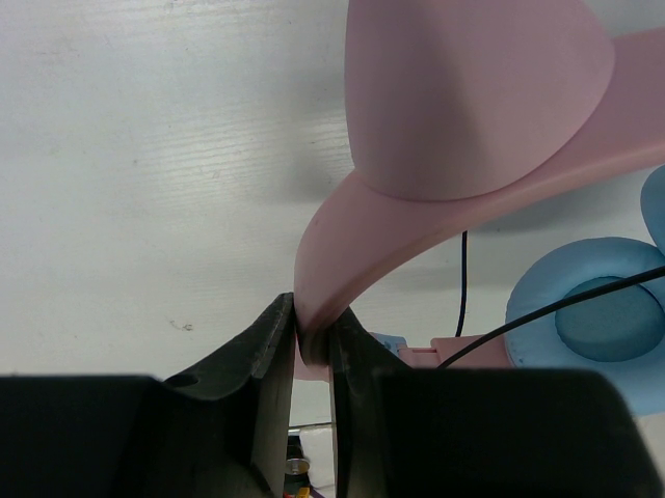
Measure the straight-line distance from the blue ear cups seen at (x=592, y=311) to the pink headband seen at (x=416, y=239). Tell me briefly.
roughly 0.135 m
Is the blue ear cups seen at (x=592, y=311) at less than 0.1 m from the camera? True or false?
False
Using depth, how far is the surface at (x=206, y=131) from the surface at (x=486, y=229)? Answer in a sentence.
It comes to 0.188 m.
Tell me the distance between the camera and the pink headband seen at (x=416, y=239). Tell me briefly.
Around 0.093 m.
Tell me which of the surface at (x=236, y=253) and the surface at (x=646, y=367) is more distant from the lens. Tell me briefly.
the surface at (x=236, y=253)
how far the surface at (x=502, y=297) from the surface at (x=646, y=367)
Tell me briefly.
About 0.137 m.
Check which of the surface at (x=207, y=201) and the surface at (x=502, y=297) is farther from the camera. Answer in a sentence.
The farther one is the surface at (x=502, y=297).
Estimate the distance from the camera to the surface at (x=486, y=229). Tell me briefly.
Estimated at 0.272 m.
